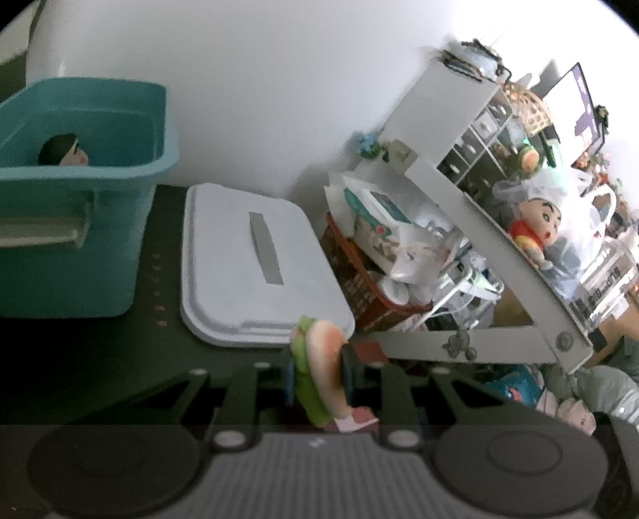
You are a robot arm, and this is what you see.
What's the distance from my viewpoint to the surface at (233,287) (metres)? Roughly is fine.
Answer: 0.29 metres
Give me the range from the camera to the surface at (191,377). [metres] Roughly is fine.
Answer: 0.08 metres
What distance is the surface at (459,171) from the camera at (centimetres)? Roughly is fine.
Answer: 42 centimetres
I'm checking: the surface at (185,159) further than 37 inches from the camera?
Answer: nope
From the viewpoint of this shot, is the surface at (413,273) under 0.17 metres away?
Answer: nope
